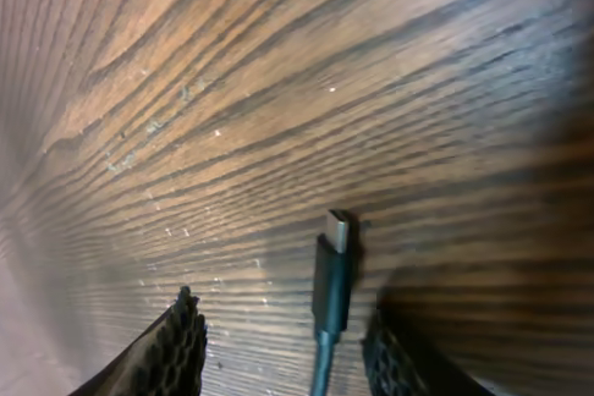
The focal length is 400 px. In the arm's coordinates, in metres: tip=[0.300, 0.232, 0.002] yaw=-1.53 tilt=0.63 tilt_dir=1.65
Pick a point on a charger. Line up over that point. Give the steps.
Charger: at (333, 278)
Going straight down, the gripper lands at: (309, 304)
Offset right in the image ≈ 0.004 m
Offset up in the image ≈ 0.010 m
Image right, in the arm's axes = (cos(yaw), sin(yaw)) = (cos(-1.53), sin(-1.53)) = (0.041, -0.999)
Image up, in the arm's axes = (-sin(yaw), cos(yaw)) = (0.999, 0.041)
Move = offset right × image right + offset up × image up = 0.004 × (0.041, -0.999) + 0.010 × (0.999, 0.041) = (0.010, -0.004) m
Target = tip + move = (0.300, 0.232) + (0.010, -0.004) = (0.310, 0.228) m
Distance to move = √(0.010² + (-0.004)²) = 0.011 m
Lined up before the move (within 0.02 m)? 0.011 < 0.02, so yes
